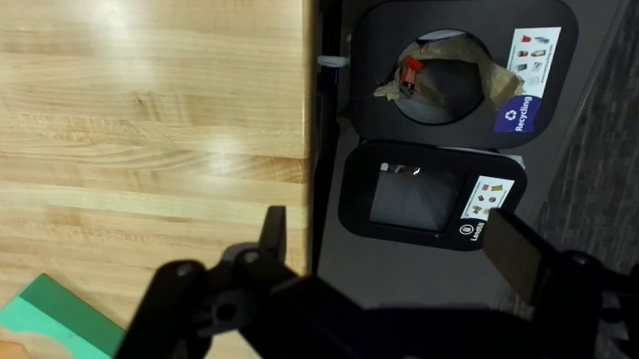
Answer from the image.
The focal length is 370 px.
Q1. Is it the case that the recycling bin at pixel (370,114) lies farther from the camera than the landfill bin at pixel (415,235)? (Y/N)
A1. N

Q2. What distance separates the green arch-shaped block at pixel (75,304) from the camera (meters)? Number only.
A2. 0.458

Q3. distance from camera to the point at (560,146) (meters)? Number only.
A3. 1.290

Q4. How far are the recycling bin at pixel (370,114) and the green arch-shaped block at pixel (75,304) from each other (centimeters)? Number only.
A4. 60.1

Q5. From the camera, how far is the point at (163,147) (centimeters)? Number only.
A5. 33.1

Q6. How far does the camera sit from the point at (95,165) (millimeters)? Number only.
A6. 351

